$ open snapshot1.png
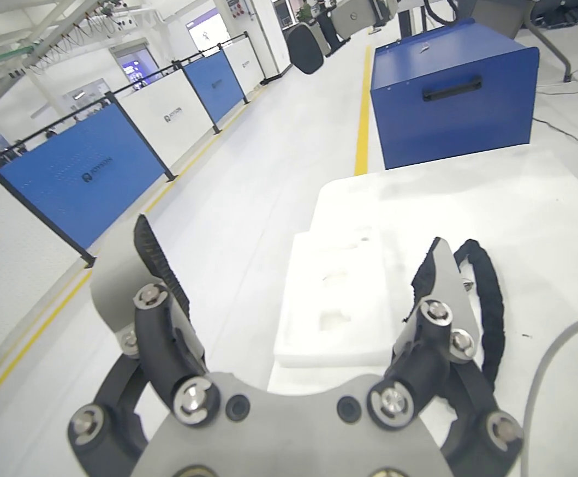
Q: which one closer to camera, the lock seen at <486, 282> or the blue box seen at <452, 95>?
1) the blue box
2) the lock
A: 2
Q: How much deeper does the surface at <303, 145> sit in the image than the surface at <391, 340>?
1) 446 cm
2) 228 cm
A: 2
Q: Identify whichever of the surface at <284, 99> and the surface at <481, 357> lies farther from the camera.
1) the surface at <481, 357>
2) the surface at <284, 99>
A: 2
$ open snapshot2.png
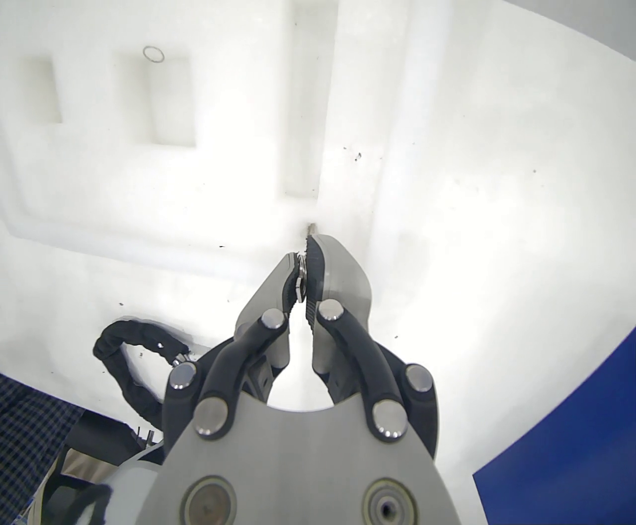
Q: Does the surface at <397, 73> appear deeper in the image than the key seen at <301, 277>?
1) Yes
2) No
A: 1
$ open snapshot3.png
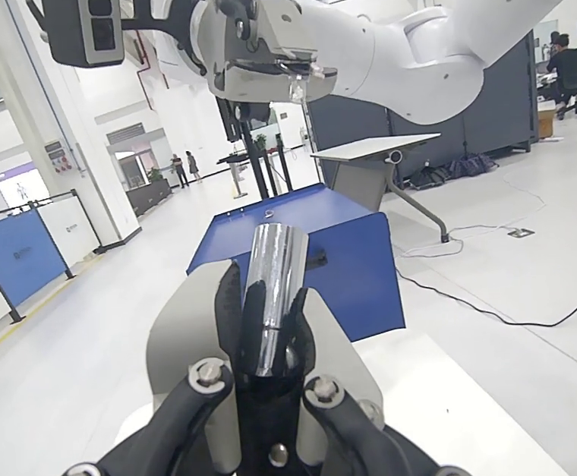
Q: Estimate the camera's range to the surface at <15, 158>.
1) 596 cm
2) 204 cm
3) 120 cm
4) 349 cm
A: 1
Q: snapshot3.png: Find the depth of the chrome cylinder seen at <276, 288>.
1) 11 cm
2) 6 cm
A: 1
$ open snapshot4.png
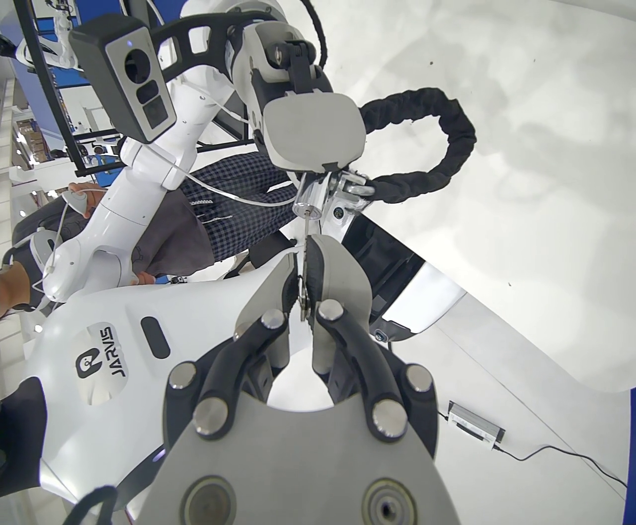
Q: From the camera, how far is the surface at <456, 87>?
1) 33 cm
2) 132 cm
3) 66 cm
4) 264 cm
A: 1
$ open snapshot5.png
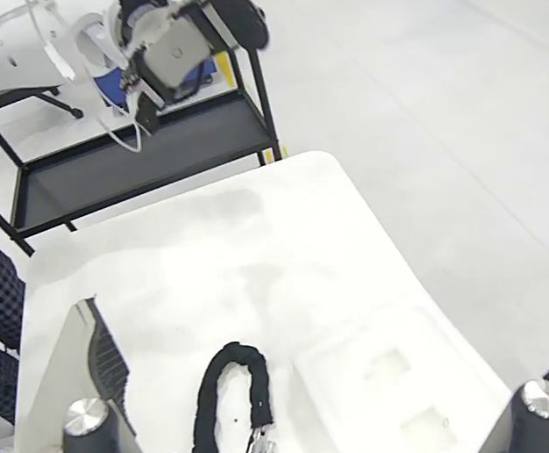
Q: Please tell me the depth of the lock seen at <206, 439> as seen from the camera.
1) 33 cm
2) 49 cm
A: 2
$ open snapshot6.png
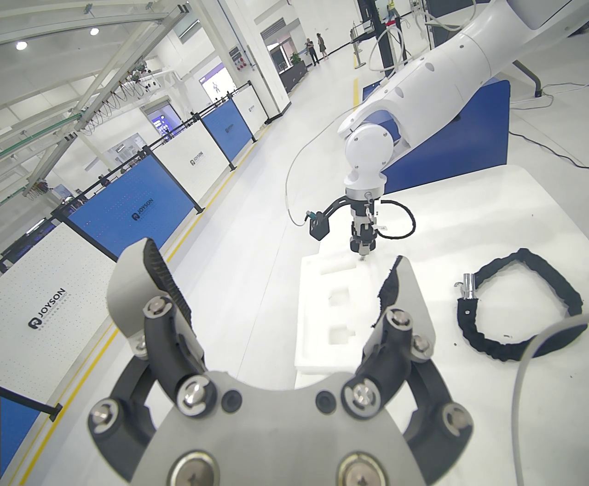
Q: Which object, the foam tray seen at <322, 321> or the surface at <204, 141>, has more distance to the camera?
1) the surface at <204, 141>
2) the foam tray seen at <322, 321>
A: 1
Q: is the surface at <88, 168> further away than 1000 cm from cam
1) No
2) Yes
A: 1
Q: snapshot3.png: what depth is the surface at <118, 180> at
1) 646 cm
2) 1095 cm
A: 1
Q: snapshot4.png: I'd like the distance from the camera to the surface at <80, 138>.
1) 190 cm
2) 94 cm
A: 2
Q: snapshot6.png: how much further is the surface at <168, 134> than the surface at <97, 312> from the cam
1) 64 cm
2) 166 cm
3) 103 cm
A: 3
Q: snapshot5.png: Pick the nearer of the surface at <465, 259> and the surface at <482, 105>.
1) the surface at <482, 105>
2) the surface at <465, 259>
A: 2
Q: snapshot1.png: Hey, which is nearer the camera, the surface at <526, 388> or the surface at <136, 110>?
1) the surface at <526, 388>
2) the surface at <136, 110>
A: 1
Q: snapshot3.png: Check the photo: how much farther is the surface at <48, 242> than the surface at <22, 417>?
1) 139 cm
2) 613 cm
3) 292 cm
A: 3
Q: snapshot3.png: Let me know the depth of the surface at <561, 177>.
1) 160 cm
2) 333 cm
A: 2
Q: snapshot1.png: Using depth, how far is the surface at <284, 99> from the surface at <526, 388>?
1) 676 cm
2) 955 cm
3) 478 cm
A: 3
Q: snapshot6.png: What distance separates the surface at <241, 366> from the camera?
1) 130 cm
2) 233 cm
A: 1
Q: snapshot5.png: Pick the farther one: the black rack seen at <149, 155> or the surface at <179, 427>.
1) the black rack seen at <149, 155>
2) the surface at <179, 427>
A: 1
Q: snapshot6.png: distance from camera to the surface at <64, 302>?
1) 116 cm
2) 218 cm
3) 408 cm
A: 2
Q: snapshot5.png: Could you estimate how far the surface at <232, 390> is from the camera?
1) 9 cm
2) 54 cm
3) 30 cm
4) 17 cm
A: 2
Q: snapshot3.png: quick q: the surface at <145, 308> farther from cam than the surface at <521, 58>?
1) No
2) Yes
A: 1
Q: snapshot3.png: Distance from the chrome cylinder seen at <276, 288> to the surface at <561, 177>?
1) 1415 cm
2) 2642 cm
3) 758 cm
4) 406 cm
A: 4
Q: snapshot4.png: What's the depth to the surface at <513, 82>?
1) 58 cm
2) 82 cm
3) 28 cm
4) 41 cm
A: 3
